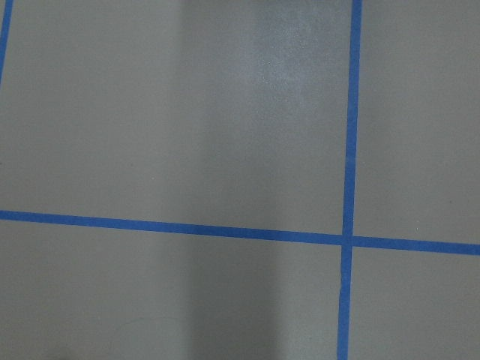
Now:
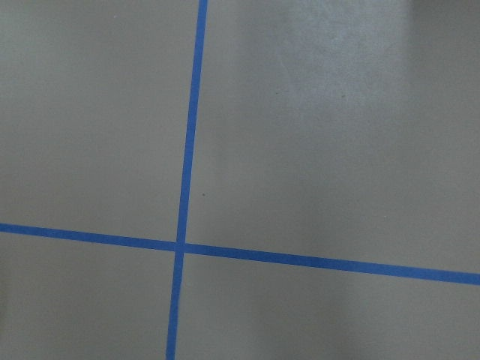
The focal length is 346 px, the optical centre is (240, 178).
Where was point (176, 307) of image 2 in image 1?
out of view
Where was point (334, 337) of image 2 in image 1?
[108, 291]
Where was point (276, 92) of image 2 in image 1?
[69, 68]
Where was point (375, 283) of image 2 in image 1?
[145, 239]
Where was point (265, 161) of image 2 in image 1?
[57, 131]
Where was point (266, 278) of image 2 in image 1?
[52, 239]
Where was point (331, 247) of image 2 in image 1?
[110, 208]
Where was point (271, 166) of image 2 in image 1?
[61, 135]
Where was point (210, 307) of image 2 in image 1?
[2, 268]
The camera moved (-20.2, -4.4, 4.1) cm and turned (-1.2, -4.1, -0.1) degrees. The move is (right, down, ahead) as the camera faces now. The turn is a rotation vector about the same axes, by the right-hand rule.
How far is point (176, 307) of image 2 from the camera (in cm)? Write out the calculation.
Same point in image 1: out of view, so can't triangulate
Depth by eye ≈ 36.4 cm
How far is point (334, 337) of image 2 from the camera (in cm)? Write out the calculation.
Same point in image 1: (108, 291)
Lens distortion: small
Without the rotation = (108, 291) rotated by (1.2, 4.1, 0.1) degrees = (136, 280)
Disparity in x = 136 - 334 = -198 px
Pixels from centre = 136 - 240 = -104 px
Depth = (focal length * move right - pixels from centre * move ahead) / disparity = (346 * (-20.2) - (-104) * 4.1) / (-198) = (-6989.2 - (-426.4)) / (-198) = -6562.8 / (-198) = 33.1 cm
